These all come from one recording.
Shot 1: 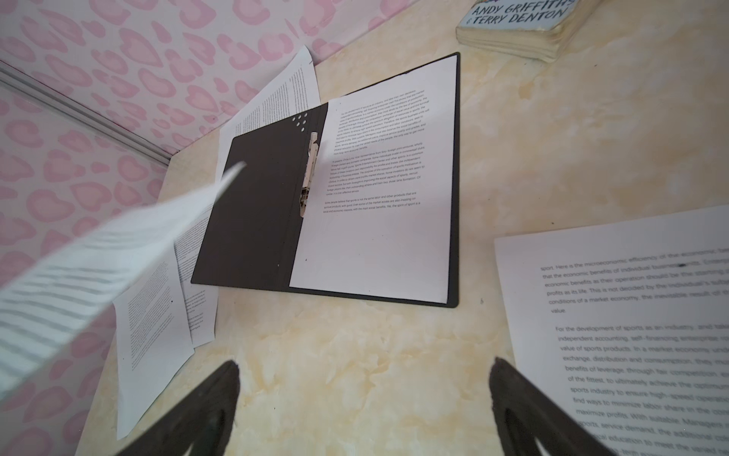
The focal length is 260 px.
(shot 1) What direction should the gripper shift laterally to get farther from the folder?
right

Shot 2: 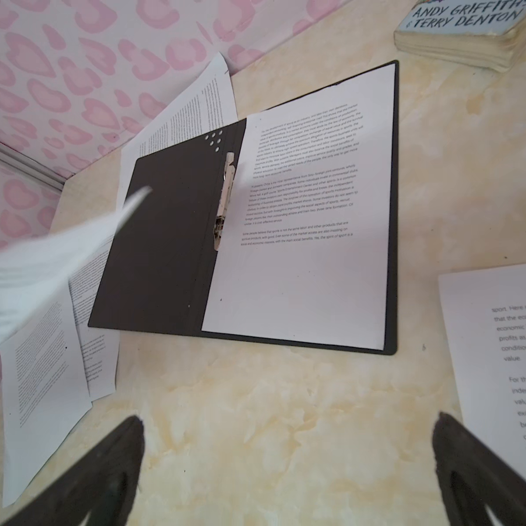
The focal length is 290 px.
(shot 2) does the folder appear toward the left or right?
left

